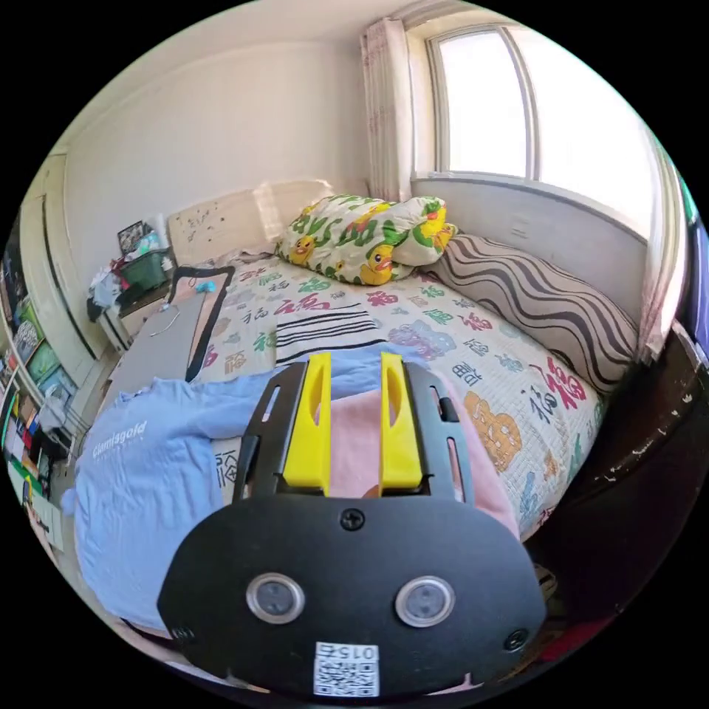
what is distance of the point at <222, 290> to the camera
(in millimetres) 1226 millimeters.
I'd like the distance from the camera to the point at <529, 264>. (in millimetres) 678 millimeters.
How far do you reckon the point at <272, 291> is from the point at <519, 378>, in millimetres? 1212 millimeters.
